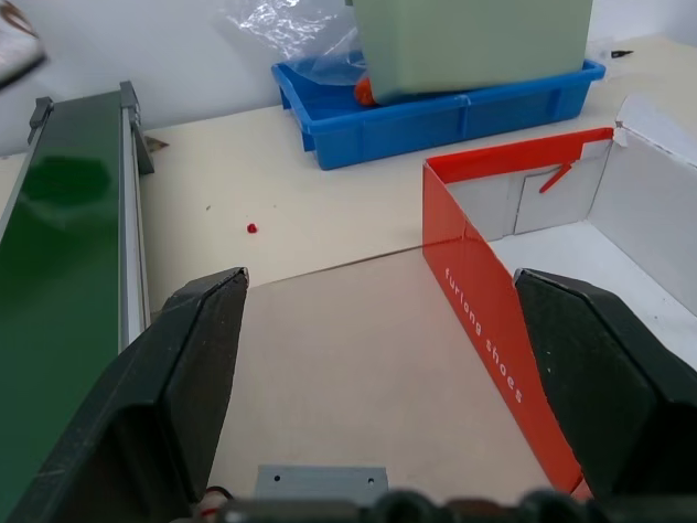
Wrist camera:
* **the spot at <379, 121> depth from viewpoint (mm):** 448
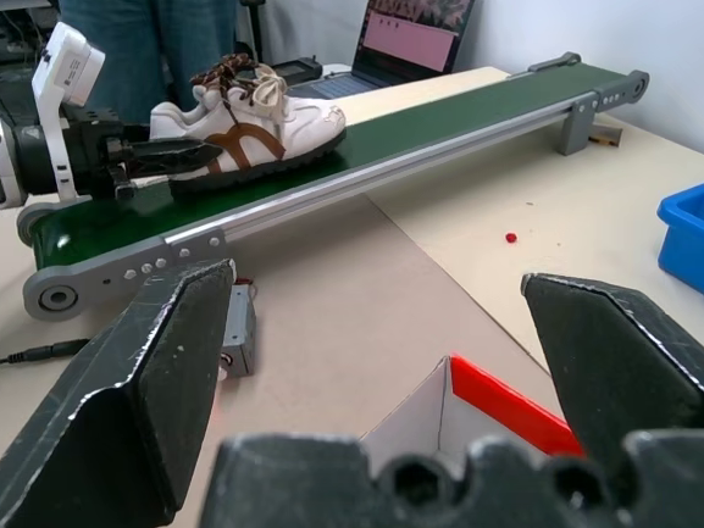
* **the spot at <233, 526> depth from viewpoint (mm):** 43
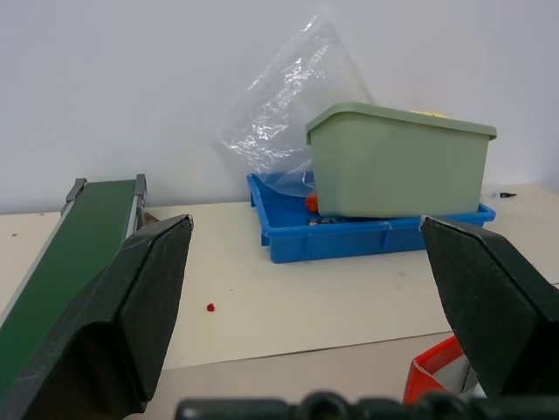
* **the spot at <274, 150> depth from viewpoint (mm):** 618
